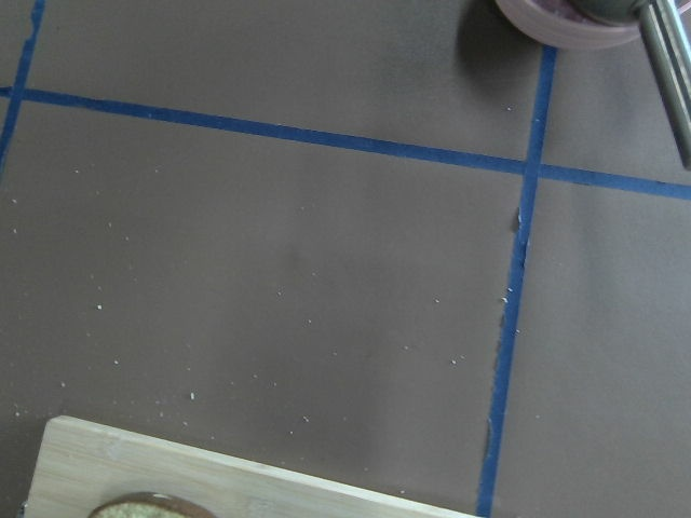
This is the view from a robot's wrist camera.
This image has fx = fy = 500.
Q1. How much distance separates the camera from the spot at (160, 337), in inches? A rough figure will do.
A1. From the lens, the spot at (160, 337) is about 14 in away.

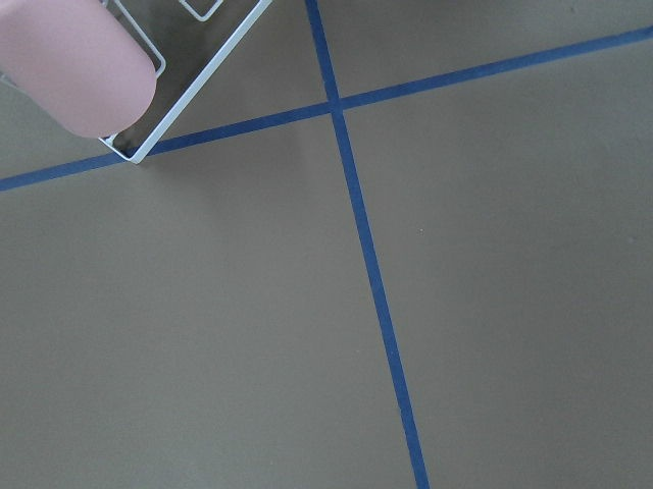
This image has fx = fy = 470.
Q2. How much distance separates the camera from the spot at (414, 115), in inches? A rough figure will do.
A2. From the lens, the spot at (414, 115) is about 15 in away.

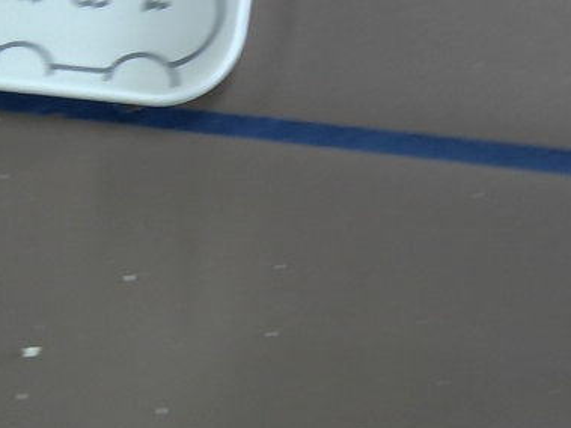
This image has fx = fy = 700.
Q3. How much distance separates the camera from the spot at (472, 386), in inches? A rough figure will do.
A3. From the lens, the spot at (472, 386) is about 11 in away.

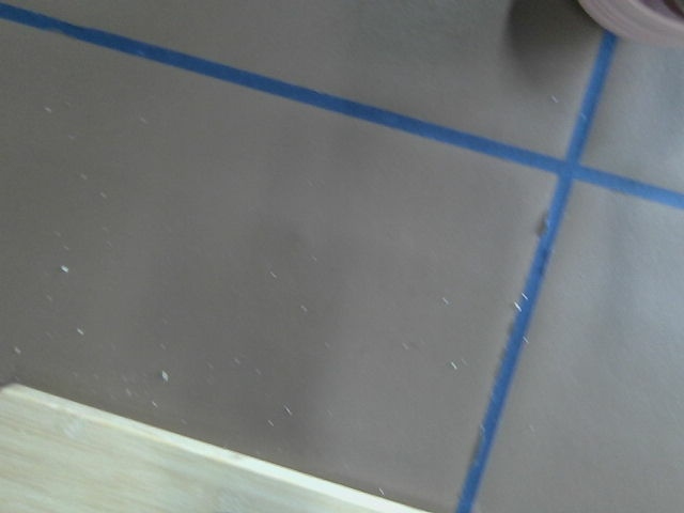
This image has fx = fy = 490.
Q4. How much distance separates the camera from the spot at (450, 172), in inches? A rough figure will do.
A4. From the lens, the spot at (450, 172) is about 13 in away.

